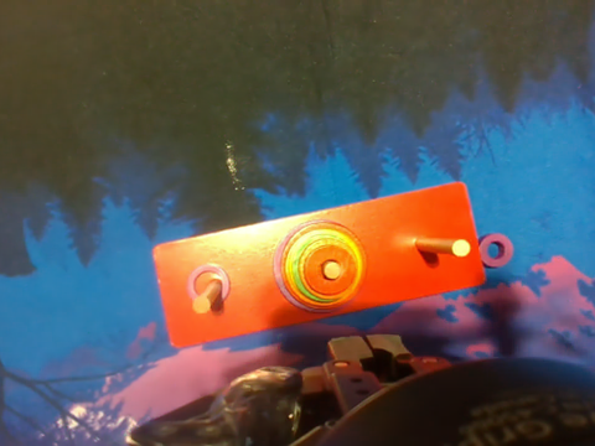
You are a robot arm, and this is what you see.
the spot at pixel <87, 232> camera distance - 0.315 metres
distance the spot at pixel <65, 60> to the spot at pixel <164, 143> - 0.073 metres
estimated depth of the spot at pixel <164, 143> - 0.319 metres
